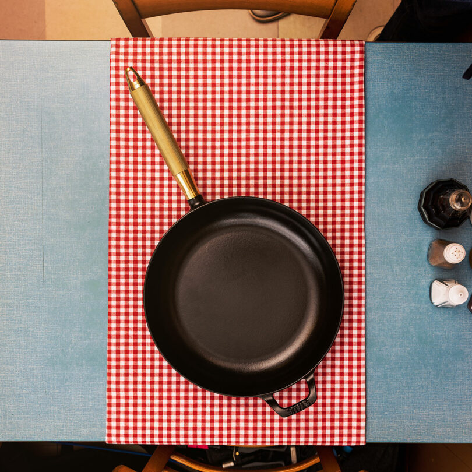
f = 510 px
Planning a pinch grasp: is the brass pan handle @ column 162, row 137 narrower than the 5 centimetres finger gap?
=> Yes.
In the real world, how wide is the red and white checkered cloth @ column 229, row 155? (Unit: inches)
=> That'd be about 14.9 inches.
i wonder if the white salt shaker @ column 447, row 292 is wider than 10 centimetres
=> No.
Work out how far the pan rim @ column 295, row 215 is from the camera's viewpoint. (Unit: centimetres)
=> The depth is 71.1 centimetres.
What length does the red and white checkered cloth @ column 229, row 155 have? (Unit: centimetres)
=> I make the red and white checkered cloth @ column 229, row 155 about 60.0 centimetres.
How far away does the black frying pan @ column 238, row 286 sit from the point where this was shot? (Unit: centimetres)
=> It's 73.3 centimetres away.
